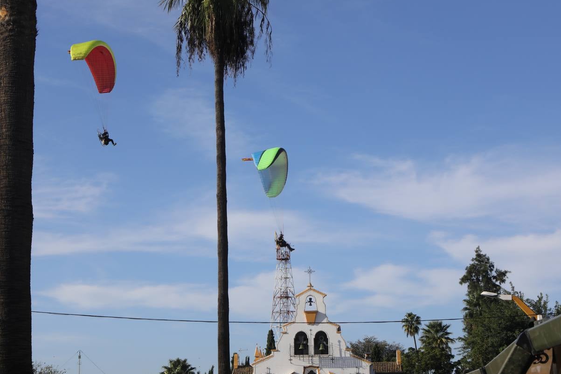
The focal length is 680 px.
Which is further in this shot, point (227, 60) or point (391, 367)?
point (391, 367)

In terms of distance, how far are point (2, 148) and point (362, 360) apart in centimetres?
5247

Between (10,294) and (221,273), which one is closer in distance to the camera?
(10,294)

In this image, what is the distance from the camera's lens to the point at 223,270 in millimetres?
16521

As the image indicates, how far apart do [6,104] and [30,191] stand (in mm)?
1047

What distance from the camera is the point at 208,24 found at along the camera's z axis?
727 inches

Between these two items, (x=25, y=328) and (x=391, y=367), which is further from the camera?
(x=391, y=367)

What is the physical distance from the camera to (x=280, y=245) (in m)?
53.2

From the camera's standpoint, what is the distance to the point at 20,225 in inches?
294

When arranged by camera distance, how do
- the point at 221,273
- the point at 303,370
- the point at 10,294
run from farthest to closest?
the point at 303,370
the point at 221,273
the point at 10,294

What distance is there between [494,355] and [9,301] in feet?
192

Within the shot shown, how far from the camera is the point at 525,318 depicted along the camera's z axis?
194 ft

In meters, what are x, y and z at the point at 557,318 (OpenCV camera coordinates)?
(1.56, 0.74, 3.85)

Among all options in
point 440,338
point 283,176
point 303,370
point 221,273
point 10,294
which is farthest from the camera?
point 440,338

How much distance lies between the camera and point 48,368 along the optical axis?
70.9 metres

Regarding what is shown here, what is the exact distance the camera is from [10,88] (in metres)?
7.85

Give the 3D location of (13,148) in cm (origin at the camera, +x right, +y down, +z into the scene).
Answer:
(-300, -44, 767)

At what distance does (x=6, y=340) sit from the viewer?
23.4 feet

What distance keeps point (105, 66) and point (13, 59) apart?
16574 millimetres

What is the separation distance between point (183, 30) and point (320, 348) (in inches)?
1677

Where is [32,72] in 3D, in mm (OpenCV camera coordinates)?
(-2960, -1372, 8144)

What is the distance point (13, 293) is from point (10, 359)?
0.68 meters

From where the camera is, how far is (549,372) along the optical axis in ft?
14.5
